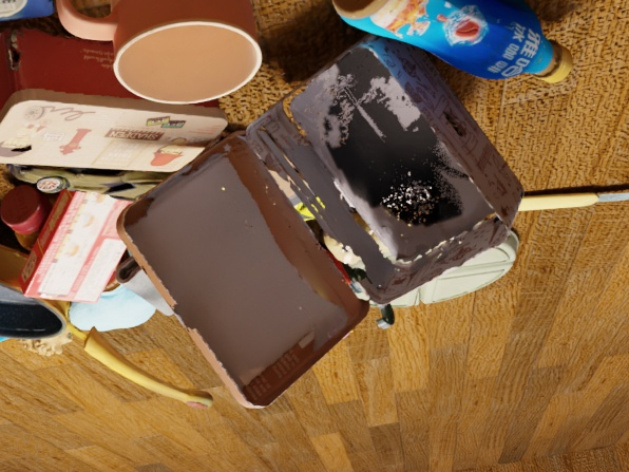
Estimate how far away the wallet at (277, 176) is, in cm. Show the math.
Endpoints: (200, 154), (313, 218)
Real span ≈ 11.7 cm
Span in the image = √((313 - 200)² + (218 - 154)²) = 130 px
Focal length ≈ 970 px
Depth = focal length · real span / span in the image = 970 · 11.7 / 130 = 87.3 cm
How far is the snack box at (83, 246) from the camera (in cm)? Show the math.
Endpoints: (76, 190), (76, 302)
Real span ≈ 9.8 cm
Span in the image = 302 - 190 = 112 px
Depth = focal length · real span / span in the image = 970 · 9.8 / 112 = 84.9 cm
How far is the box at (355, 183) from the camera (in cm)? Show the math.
Endpoints: (181, 324), (471, 115)
Real span ≈ 26.7 cm
Span in the image = √((471 - 181)² + (324 - 115)²) = 357 px
Depth = focal length · real span / span in the image = 970 · 26.7 / 357 = 72.5 cm
